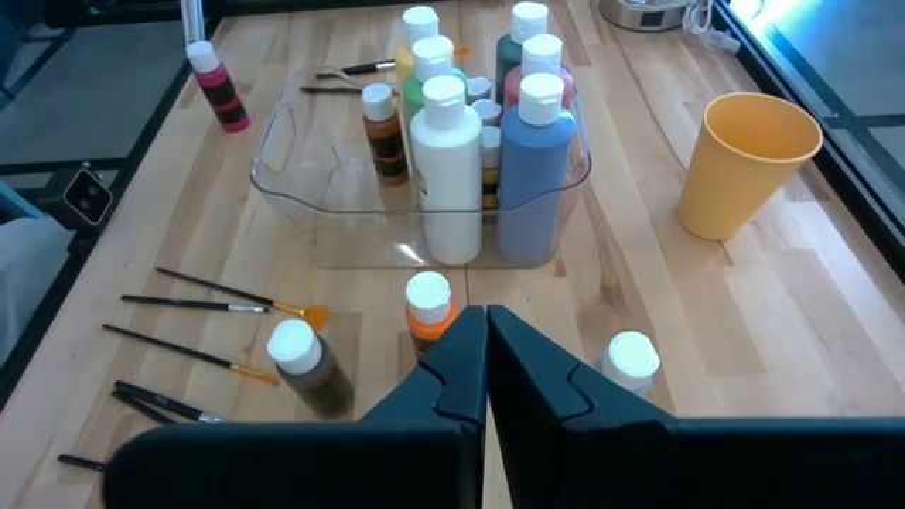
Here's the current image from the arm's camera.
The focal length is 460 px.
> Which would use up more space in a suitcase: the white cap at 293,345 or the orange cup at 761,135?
the orange cup
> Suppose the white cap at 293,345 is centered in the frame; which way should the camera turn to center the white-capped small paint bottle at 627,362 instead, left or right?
right
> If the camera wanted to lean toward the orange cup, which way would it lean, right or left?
right
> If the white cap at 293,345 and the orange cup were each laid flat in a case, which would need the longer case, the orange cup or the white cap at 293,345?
the orange cup
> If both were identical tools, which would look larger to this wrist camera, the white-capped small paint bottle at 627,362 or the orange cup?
the white-capped small paint bottle
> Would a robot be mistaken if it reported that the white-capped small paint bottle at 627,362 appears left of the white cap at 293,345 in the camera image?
yes
